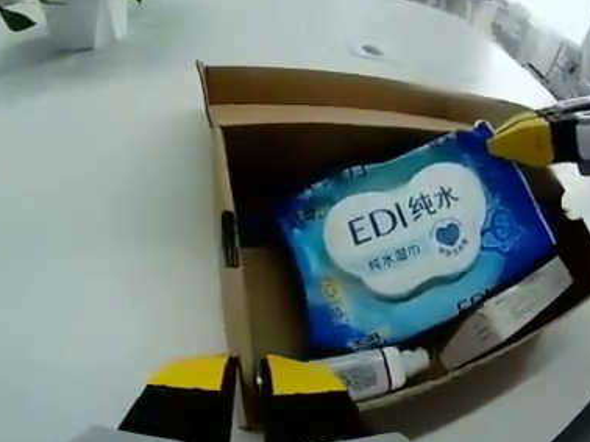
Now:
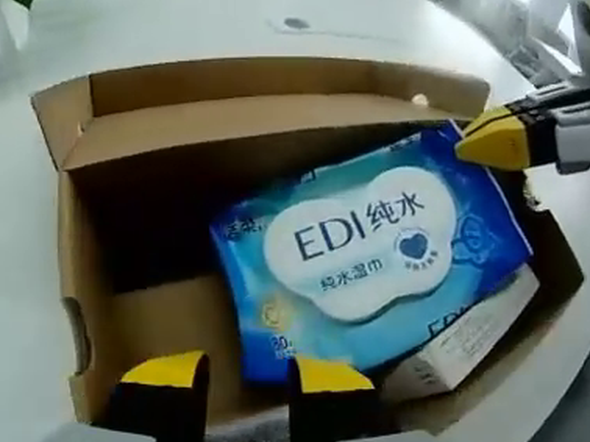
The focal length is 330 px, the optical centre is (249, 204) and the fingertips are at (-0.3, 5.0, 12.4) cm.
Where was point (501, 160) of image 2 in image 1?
[527, 156]
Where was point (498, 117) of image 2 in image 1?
[526, 118]
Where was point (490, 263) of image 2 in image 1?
[514, 251]
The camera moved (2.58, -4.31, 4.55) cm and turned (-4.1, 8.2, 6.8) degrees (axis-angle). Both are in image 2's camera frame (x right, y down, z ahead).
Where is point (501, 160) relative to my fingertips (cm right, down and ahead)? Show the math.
Same point in image 1: (527, 156)
Lens distortion: too large to triangulate
Estimated depth ≈ 14.7 cm
Right of the camera ≈ 14.5 cm
Down from the camera ≈ -2.6 cm
Offset = (right, down, depth) − fingertips = (14.5, -2.6, 14.7) − (-0.3, 5.0, 12.4) = (14.8, -7.6, 2.3) cm
Between the fingers? no
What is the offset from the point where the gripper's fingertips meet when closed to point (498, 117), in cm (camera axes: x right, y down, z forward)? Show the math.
Same point in image 1: (526, 118)
Lens distortion: too large to triangulate
Estimated depth ≈ 15.0 cm
Right of the camera ≈ 14.9 cm
Down from the camera ≈ -5.2 cm
Offset = (right, down, depth) − fingertips = (14.9, -5.2, 15.0) − (-0.3, 5.0, 12.4) = (15.2, -10.2, 2.6) cm
Between the fingers? no
